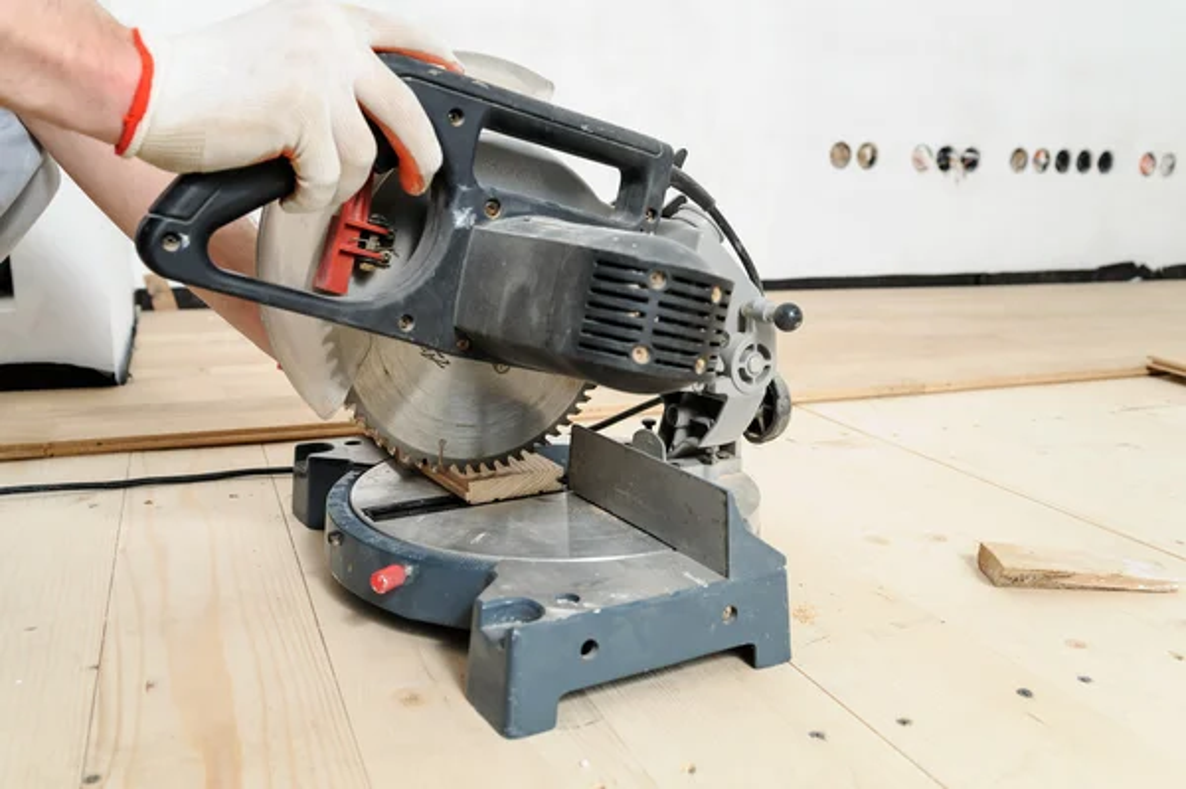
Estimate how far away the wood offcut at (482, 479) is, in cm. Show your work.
Opposite edges: (435, 483), (562, 466)
Actual span ≈ 13.4 cm
Span in pixels = sqrt((562 - 435)^2 + (483 - 466)^2) = 128 px
Focal length ≈ 1010 px
Depth = focal length * actual span / span in pixels = 1010 * 13.4 / 128 = 105.7 cm
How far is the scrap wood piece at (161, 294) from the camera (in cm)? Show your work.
Opposite edges: (152, 273), (165, 311)
Actual span ≈ 11.2 cm
Span in pixels = sqrt((165 - 152)^2 + (311 - 273)^2) = 40 px
Depth = focal length * actual span / span in pixels = 1010 * 11.2 / 40 = 282.8 cm
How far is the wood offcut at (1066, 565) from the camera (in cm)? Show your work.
Opposite edges: (977, 565), (1176, 582)
Actual span ≈ 21.9 cm
Span in pixels = sqrt((1176 - 977)^2 + (582 - 565)^2) = 200 px
Depth = focal length * actual span / span in pixels = 1010 * 21.9 / 200 = 110.6 cm
